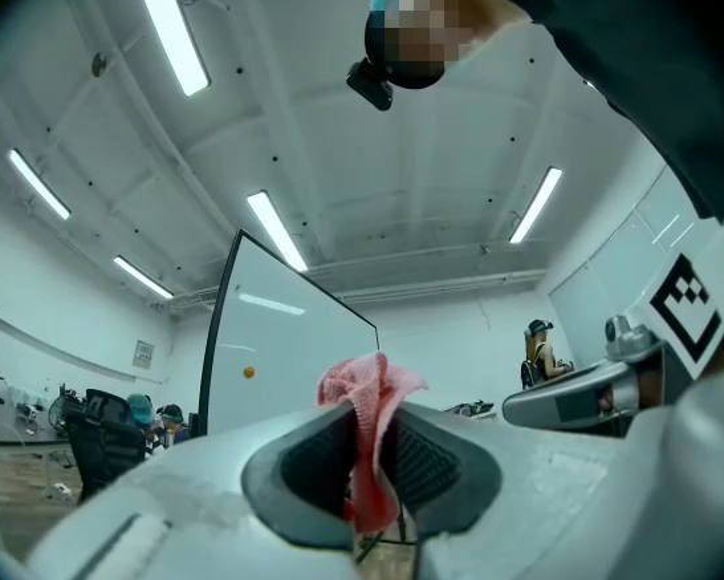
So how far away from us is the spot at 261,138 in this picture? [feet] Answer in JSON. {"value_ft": 5.6}
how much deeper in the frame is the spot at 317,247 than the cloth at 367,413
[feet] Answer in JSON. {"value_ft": 10.0}
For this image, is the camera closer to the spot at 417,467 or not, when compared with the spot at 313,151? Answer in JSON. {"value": true}
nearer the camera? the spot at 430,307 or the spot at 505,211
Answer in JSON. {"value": "spot at 505,211"}
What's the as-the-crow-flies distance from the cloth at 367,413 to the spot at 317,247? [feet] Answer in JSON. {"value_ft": 10.6}
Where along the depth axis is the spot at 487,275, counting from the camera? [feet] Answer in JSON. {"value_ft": 11.5}
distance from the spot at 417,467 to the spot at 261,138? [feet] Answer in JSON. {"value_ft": 8.5}
